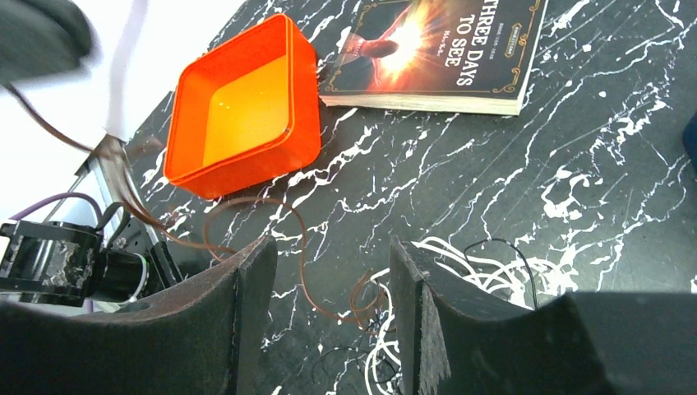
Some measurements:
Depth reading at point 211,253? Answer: roughly 0.422 metres
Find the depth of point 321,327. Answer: roughly 0.324 metres
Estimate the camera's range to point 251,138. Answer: roughly 0.456 metres
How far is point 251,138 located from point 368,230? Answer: roughly 0.215 metres
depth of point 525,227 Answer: roughly 0.275 metres
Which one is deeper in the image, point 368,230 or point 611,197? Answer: point 368,230
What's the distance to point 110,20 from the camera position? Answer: roughly 0.535 metres
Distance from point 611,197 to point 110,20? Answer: roughly 0.677 metres
